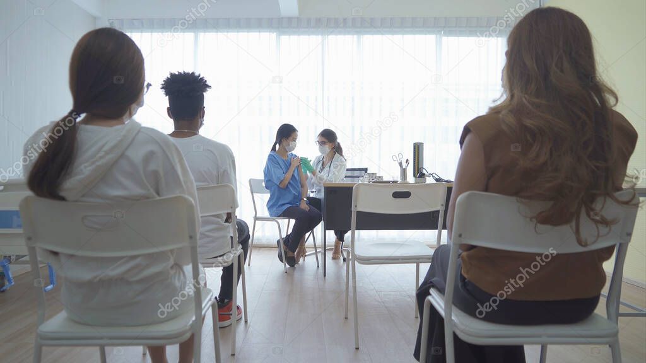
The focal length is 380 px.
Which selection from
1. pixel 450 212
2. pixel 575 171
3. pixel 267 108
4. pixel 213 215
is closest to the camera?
pixel 575 171

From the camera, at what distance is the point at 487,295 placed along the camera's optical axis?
0.93 meters

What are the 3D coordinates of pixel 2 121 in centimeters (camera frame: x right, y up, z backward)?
(-247, 46, -292)

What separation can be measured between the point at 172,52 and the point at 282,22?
4.25 feet

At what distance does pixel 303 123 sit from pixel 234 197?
2736 millimetres

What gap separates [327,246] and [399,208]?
98.3 inches

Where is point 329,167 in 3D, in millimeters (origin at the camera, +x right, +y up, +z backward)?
(67, 138, -3861)

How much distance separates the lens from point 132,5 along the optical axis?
4.25m

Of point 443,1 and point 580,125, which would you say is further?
point 443,1

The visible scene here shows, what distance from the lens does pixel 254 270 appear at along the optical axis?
10.7 ft

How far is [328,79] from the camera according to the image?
14.2 feet

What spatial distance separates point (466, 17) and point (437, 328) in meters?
4.20

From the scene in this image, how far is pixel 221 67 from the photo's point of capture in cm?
430

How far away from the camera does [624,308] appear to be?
2355mm

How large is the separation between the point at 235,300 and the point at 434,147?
3274 millimetres

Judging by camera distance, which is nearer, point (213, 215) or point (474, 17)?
point (213, 215)

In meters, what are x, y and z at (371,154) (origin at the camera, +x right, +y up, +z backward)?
(0.56, 0.32, -4.38)

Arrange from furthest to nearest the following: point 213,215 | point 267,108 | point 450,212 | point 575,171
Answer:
point 267,108 > point 213,215 > point 450,212 > point 575,171

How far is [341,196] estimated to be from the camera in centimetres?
284

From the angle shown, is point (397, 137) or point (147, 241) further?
point (397, 137)

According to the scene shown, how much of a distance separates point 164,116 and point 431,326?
396cm

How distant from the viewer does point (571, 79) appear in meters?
0.88

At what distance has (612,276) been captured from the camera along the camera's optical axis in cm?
96
